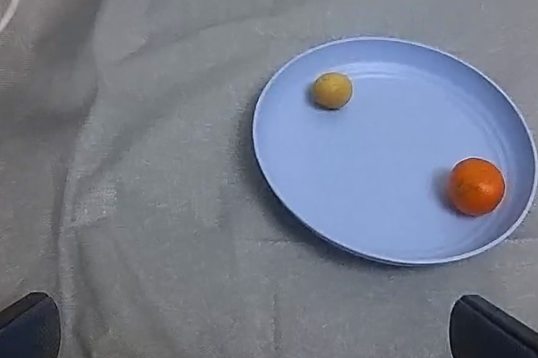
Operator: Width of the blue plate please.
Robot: Around 7.8 in
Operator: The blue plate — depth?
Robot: Around 15.7 in
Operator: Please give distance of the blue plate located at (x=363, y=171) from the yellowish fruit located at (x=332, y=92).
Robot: Around 2.5 in
